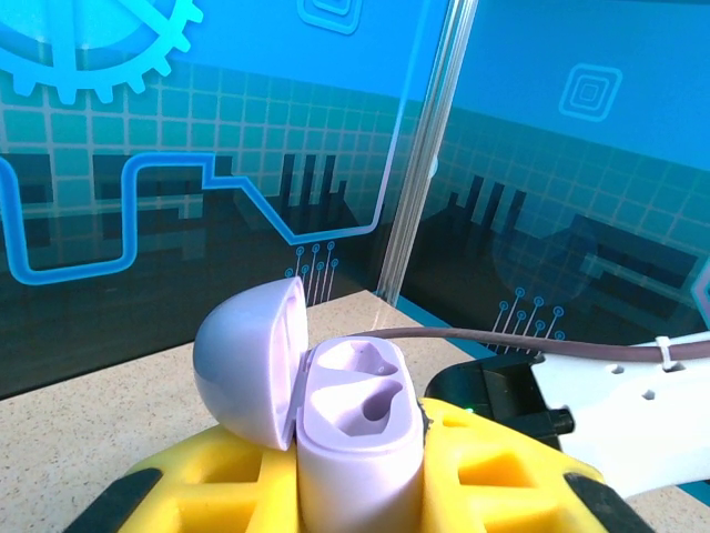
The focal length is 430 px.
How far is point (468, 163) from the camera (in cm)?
81.7
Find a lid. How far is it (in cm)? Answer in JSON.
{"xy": [250, 349], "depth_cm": 6.2}
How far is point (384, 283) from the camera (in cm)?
97.7
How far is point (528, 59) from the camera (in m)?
0.711
